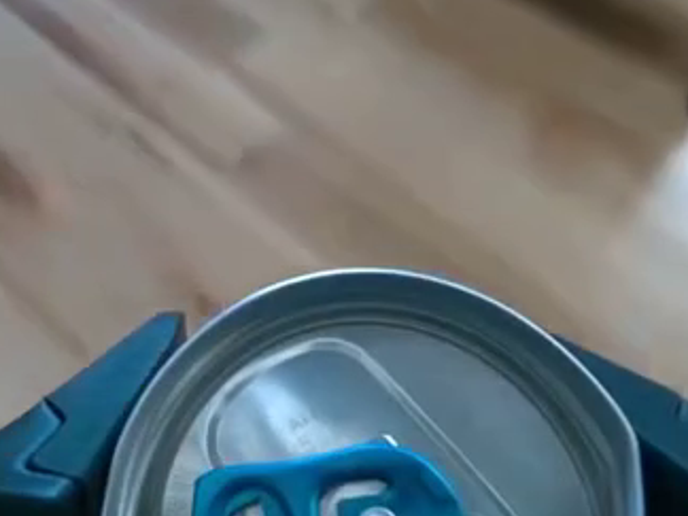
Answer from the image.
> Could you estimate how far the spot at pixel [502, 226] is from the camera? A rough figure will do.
About 30 centimetres.
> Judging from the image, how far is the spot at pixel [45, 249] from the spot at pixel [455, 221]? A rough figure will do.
About 17 centimetres.
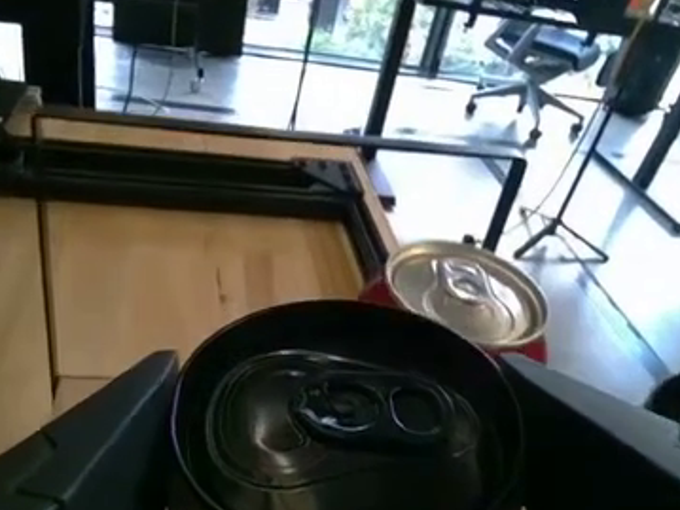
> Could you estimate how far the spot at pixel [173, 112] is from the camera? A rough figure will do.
About 265 centimetres.
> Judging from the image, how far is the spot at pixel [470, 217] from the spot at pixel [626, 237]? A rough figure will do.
About 68 centimetres.
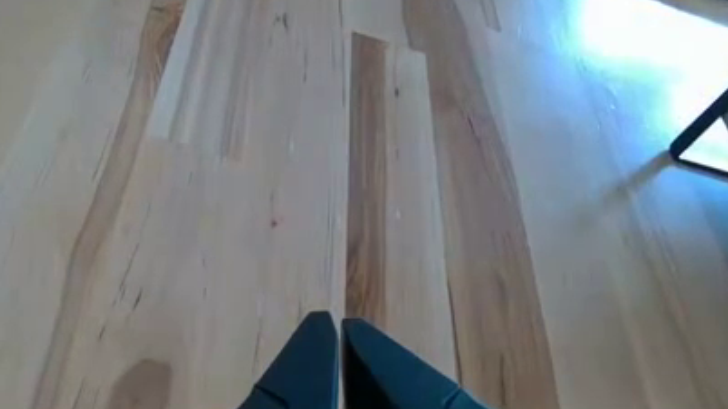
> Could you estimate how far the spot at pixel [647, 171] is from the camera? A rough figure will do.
About 35 centimetres.
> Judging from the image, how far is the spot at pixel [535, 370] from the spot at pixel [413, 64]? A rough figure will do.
About 18 centimetres.
